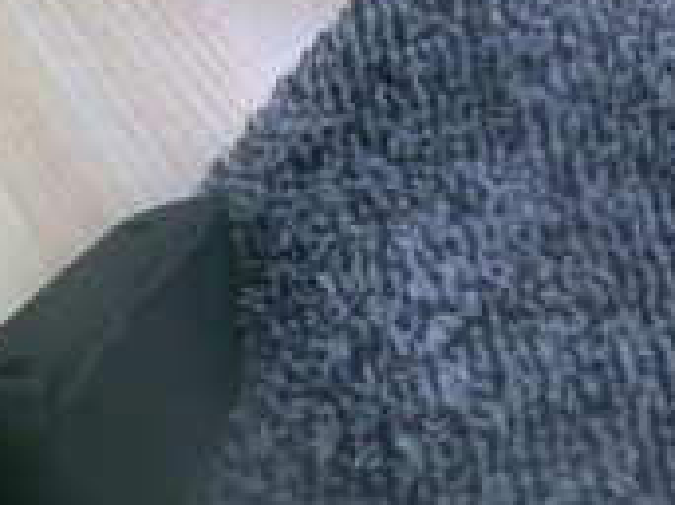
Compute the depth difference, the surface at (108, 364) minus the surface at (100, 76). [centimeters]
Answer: -6.8 centimetres.
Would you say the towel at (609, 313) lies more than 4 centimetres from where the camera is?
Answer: Yep
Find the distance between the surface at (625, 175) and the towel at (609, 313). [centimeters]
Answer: Roughly 1.6 centimetres in a straight line.
